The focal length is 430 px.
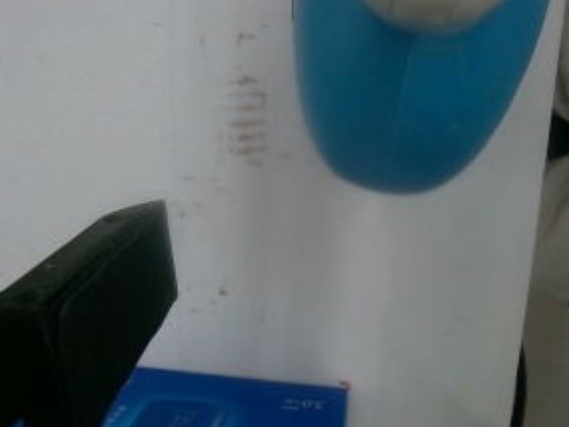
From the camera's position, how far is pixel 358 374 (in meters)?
0.377

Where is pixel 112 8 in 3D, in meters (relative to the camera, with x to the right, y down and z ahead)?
(-0.137, -0.165, 0.359)

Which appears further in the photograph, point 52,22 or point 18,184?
point 18,184

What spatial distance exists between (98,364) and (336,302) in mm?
309

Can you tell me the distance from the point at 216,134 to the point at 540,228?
1.165 ft

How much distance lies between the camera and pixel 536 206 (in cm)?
32.2

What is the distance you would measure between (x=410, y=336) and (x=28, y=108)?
1.241 feet

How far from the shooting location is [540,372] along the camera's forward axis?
98.2cm

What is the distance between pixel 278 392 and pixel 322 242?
0.439 feet

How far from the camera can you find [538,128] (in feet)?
1.022

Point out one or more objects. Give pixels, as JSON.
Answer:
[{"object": "bottle", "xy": [416, 94]}]

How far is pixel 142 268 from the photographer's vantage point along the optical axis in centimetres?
8.6

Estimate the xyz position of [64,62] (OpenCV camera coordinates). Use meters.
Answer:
(-0.181, -0.125, 0.376)

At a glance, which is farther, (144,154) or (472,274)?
(144,154)

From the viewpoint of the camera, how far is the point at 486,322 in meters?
0.346

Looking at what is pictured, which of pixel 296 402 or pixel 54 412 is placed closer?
pixel 54 412

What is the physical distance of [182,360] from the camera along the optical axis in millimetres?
407

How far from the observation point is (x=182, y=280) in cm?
39.2
